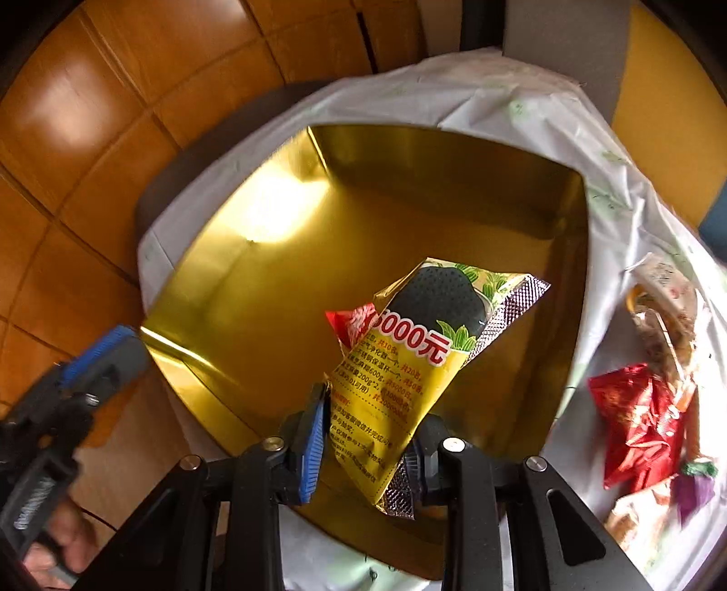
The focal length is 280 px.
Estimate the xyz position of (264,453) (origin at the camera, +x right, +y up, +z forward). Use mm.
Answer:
(-29, -40, 73)

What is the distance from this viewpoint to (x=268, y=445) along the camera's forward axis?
3.03 inches

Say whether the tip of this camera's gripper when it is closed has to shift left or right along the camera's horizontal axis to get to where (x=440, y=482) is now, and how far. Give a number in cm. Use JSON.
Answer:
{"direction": "right", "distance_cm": 2.2}

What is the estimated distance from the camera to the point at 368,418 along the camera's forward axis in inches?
3.69

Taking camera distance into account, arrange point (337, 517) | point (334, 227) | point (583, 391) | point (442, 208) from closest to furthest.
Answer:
1. point (337, 517)
2. point (583, 391)
3. point (442, 208)
4. point (334, 227)

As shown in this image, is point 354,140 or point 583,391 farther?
point 354,140

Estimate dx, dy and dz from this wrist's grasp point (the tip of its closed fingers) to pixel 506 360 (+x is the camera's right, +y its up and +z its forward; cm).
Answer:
(9.0, 1.0, 2.9)

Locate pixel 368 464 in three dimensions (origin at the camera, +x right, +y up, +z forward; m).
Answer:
(0.002, -0.052, 0.090)

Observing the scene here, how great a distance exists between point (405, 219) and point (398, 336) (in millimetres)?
156

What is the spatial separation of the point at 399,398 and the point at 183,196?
19.10 inches

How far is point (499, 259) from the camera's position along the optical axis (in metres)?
0.188

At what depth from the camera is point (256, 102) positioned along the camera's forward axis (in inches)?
21.33

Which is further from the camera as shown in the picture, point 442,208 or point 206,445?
point 442,208

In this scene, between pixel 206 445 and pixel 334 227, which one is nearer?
pixel 206 445

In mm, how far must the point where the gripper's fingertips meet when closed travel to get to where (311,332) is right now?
87

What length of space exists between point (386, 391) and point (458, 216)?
178 mm

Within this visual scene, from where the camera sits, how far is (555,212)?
185mm

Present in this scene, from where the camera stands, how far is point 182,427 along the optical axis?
19.9 centimetres

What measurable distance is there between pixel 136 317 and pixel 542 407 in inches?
41.95

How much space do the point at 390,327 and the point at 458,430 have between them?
0.302 ft

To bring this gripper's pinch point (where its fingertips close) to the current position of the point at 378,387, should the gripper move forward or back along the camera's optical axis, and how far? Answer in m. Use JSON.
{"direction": "back", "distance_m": 0.034}

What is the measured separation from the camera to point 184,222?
1.088 feet

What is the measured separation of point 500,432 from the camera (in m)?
0.142

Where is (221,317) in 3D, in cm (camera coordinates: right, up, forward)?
(-12.8, 0.1, 23.1)

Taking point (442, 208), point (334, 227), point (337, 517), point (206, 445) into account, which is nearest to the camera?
point (337, 517)

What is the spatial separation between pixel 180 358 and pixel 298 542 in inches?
7.33

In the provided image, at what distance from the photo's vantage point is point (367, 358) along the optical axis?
0.102 m
